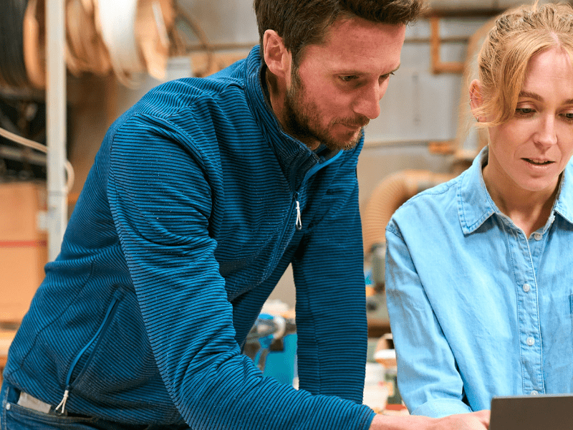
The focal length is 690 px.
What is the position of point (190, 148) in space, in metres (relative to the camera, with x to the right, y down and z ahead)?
(-0.14, -0.10, 1.03)

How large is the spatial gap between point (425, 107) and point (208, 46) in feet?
6.88

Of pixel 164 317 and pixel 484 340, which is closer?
pixel 164 317

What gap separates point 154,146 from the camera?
3.31 ft

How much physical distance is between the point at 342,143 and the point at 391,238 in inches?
10.4

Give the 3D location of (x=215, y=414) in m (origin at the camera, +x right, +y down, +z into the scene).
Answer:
(-0.09, 0.26, 0.89)

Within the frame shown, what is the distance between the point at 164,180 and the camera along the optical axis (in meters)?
0.99

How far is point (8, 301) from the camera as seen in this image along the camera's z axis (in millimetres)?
4132

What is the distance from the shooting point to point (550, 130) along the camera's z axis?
118 cm

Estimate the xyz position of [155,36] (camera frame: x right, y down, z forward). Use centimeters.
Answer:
(-89, -121, 467)

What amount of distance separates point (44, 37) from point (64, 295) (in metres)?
3.64

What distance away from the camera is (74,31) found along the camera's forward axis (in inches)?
168

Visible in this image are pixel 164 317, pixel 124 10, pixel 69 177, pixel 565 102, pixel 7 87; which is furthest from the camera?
pixel 7 87

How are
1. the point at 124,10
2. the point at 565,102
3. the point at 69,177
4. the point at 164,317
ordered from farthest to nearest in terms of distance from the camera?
the point at 124,10, the point at 69,177, the point at 565,102, the point at 164,317

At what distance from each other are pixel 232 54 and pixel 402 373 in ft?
17.7

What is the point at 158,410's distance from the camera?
46.6 inches

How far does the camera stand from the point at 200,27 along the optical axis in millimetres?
6445

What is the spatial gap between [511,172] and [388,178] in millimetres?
4926

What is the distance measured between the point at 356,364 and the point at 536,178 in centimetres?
52

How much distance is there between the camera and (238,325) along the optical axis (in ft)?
4.34

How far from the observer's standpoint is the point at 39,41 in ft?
14.4

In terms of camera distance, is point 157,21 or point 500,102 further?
point 157,21

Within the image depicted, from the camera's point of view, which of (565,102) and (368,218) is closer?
(565,102)
